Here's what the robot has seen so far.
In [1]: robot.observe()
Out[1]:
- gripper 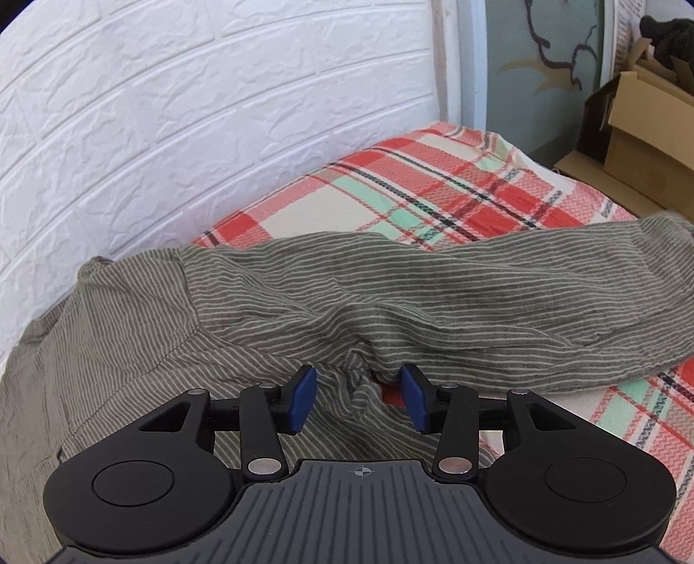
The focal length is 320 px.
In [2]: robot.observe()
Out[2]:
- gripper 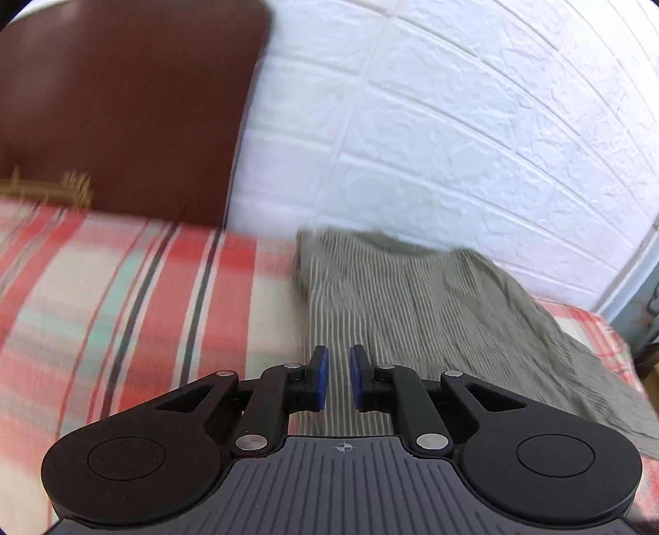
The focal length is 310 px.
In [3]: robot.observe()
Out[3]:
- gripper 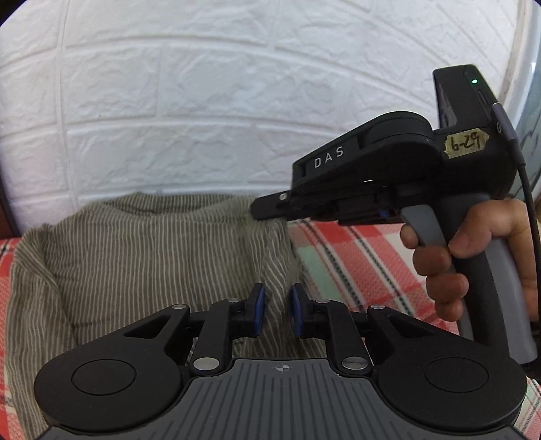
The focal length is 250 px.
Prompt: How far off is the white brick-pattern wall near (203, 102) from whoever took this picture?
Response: 20.3 cm.

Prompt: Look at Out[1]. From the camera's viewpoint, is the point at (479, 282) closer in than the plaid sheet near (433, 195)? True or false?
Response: True.

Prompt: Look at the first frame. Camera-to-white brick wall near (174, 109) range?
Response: 23.2 cm.

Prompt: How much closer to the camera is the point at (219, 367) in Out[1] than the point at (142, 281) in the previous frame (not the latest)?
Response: 4.5 cm.

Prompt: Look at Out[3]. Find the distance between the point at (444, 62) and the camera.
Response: 24.8 cm.

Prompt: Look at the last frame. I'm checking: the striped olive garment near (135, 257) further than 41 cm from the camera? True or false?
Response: False.

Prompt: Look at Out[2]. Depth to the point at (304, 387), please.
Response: 9.3 cm.

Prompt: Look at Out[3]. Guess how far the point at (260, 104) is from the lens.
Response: 22.5 cm.

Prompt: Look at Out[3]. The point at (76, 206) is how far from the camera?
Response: 20.9 cm.

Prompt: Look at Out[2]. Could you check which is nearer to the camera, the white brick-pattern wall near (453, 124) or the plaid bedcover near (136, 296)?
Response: The plaid bedcover.

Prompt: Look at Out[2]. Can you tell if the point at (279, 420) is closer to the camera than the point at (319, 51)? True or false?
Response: True.

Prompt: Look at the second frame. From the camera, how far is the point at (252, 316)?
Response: 23.3 cm.

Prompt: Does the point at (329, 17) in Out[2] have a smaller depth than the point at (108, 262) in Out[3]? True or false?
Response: False.

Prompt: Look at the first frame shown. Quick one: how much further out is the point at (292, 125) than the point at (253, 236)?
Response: 5.9 cm.

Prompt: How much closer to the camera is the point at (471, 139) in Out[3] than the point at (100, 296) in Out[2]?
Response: 9.7 cm.

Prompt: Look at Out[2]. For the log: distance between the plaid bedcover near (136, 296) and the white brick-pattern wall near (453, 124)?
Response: 33.6 cm.

